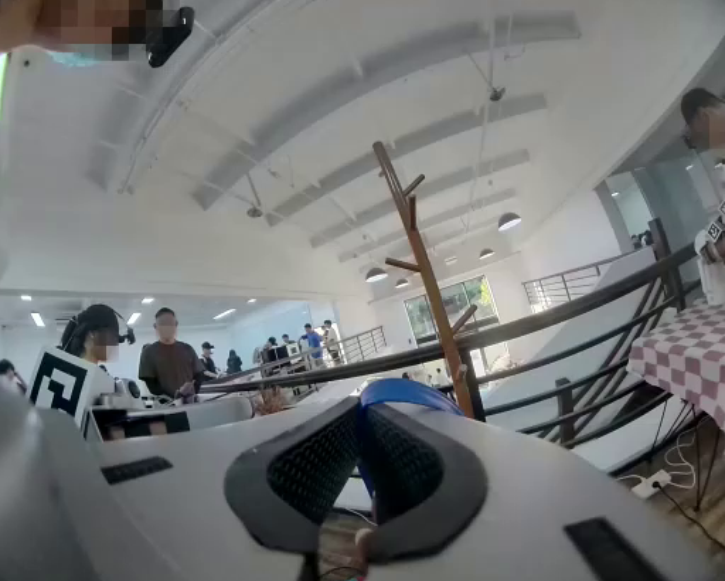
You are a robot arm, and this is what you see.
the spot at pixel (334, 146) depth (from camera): 280 cm.
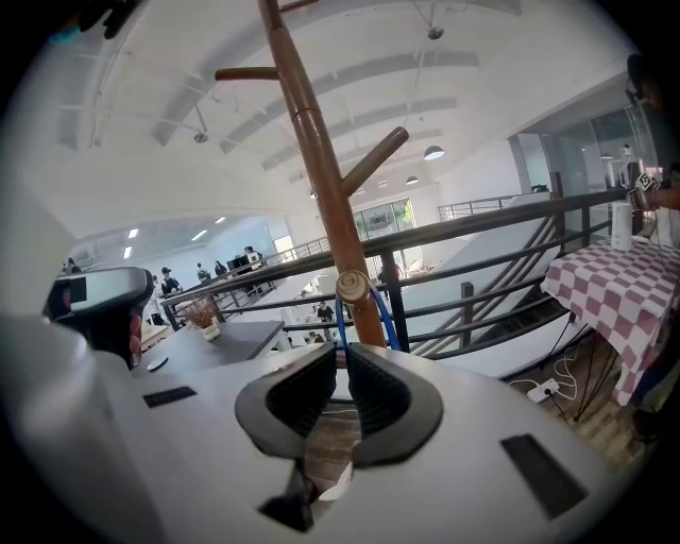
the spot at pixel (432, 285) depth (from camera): 221 cm.
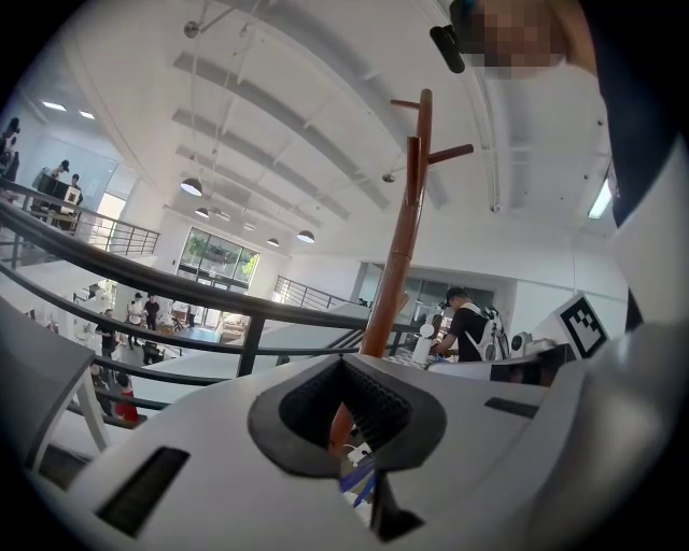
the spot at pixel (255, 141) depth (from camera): 275 cm.
